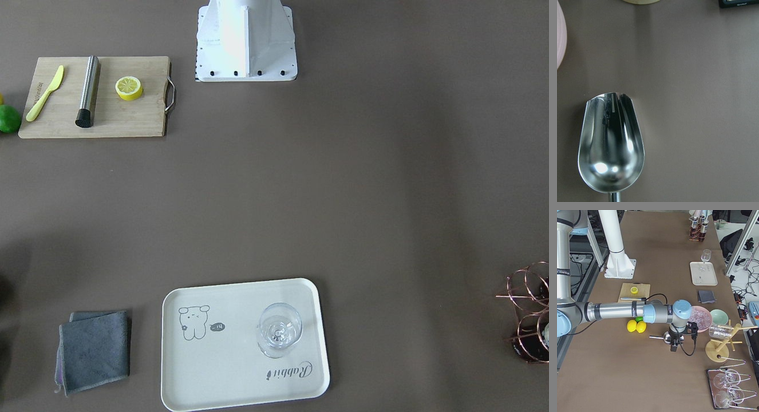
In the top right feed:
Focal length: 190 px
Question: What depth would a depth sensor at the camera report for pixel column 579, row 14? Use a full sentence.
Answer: The distance between the camera and pixel column 579, row 14 comes out to 32 centimetres.

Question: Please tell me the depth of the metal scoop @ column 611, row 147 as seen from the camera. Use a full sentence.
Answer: From the lens, the metal scoop @ column 611, row 147 is about 31 centimetres away.

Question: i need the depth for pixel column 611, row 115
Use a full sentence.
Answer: The camera sees pixel column 611, row 115 at a depth of 32 centimetres.

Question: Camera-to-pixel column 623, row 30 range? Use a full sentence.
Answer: Along the camera's viewing axis, pixel column 623, row 30 is 32 centimetres out.

